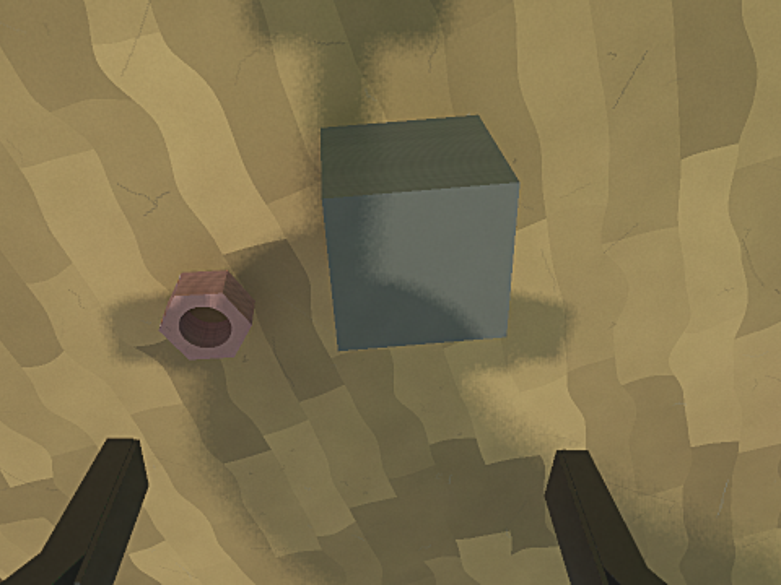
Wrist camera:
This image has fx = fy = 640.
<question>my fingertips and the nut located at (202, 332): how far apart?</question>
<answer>Close to 10.5 cm.</answer>
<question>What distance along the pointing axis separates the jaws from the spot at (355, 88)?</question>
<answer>Approximately 9.2 cm.</answer>
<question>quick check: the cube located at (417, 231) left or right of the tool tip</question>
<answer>Right, no doubt.</answer>
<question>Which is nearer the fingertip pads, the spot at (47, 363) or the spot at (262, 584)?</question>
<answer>It would be the spot at (47, 363).</answer>
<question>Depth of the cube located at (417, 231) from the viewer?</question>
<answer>Roughly 15.2 cm.</answer>
